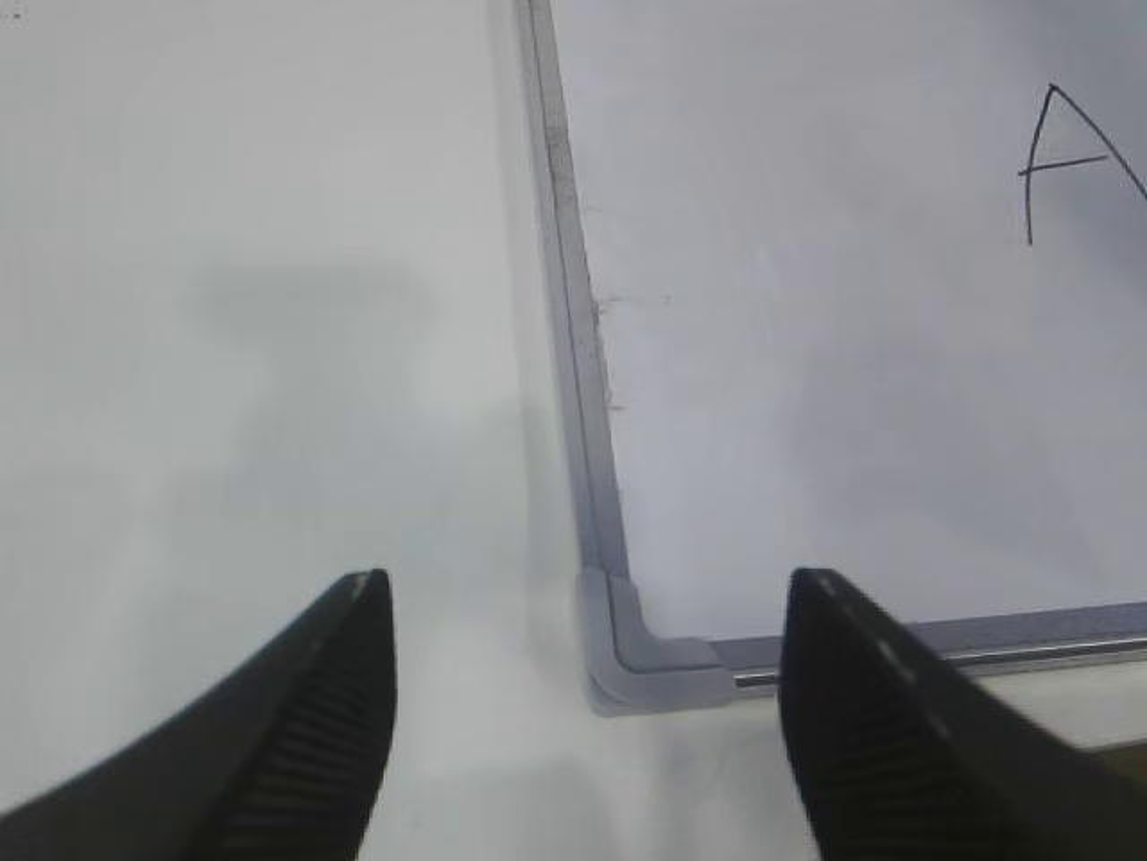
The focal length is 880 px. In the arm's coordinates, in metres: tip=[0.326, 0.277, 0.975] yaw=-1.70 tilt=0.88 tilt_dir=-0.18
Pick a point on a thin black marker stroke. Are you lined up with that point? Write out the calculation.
Thin black marker stroke: pixel (1052, 88)
Where the gripper would land if lowered vertically: (550, 782)
Offset right in the image ≈ 0.232 m
Offset up in the image ≈ 0.308 m
Image right, in the arm's axes = (cos(yaw), sin(yaw)) = (cos(-1.70), sin(-1.70)) = (-0.129, -0.992)
Image up, in the arm's axes = (-sin(yaw), cos(yaw)) = (0.992, -0.129)
Move = offset right × image right + offset up × image up = 0.232 × (-0.129, -0.992) + 0.308 × (0.992, -0.129) = (0.276, -0.270) m
New position = tip + move = (0.326, 0.277) + (0.276, -0.270) = (0.602, 0.007) m
Distance to move = √(0.276² + (-0.270)²) = 0.386 m
Lined up (within 0.02 m)? 0.386 ≥ 0.02, so no
